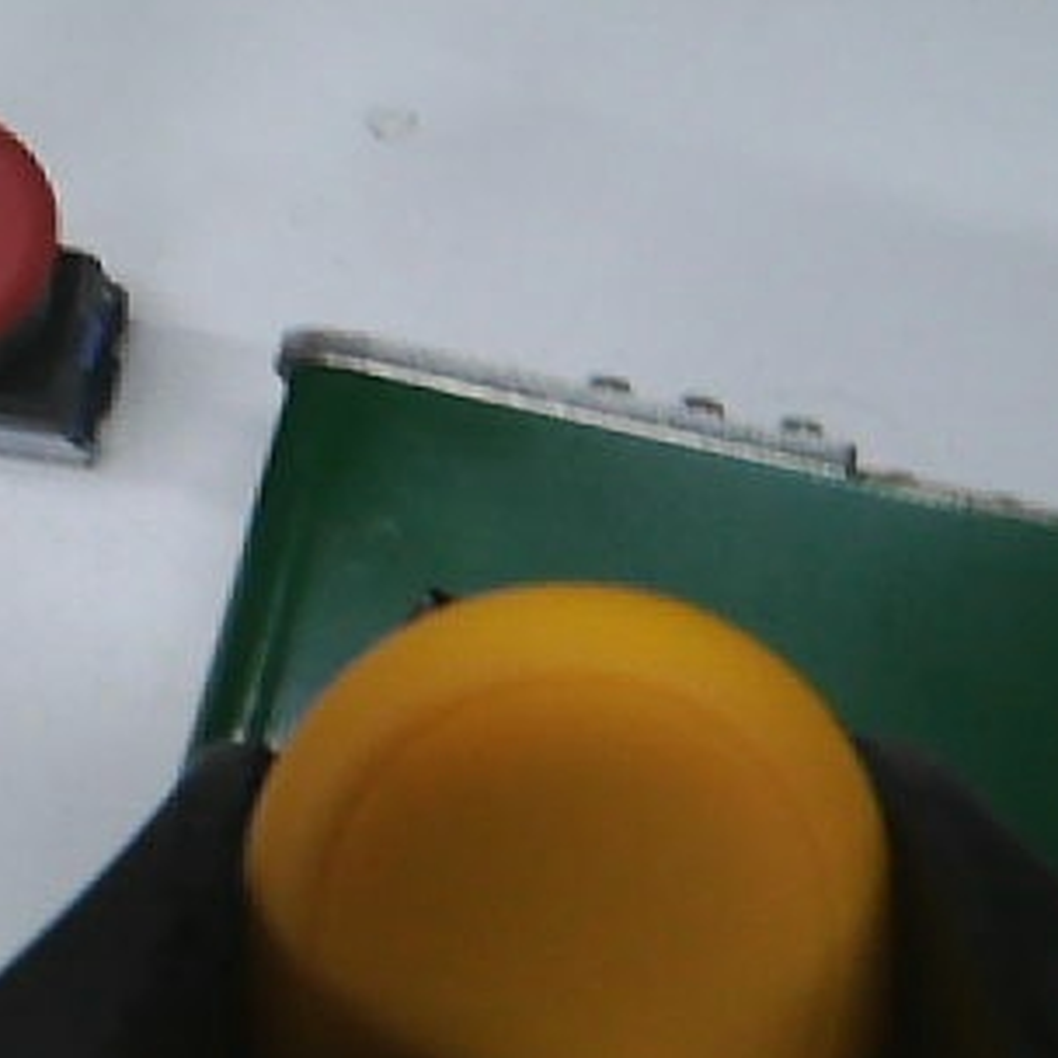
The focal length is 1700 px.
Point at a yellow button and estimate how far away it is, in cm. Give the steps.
Position in the image: (565, 857)
Edge pixels: (255, 941), (882, 941)
Span in the image = 882 − 255 = 627 px
Physical span ≈ 3.7 cm
Distance = focal length × physical span / span in the image = 1700 × 3.7 / 627 = 10.0 cm
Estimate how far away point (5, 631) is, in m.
0.286
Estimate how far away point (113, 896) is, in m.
0.097
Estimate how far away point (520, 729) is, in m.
0.102
